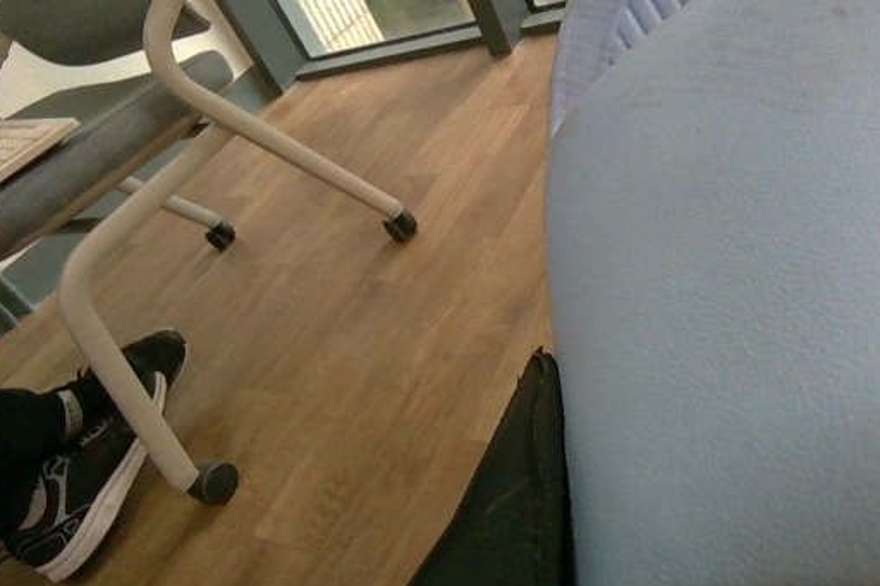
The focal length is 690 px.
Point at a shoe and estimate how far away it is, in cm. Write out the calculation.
Location: (88, 478)
Edges: (41, 471), (115, 514)
Size in the image = sqrt((115 - 41)**2 + (514 - 471)**2) = 86 px
Real size ~ 10.7 cm
Distance = focal length * real size / size in the image = 690 * 10.7 / 86 = 85.8 cm
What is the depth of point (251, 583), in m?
0.77
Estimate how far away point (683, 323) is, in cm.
6.8
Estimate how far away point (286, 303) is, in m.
1.18
